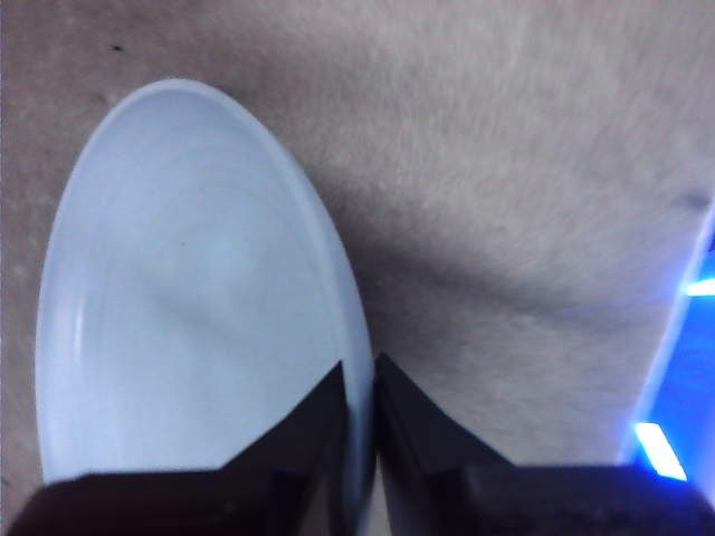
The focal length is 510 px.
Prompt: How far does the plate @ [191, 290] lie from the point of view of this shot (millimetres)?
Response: 203 mm from the camera.

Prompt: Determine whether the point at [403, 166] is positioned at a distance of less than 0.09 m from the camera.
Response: No

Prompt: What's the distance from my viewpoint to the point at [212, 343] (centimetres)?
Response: I'd say 19.7 cm.

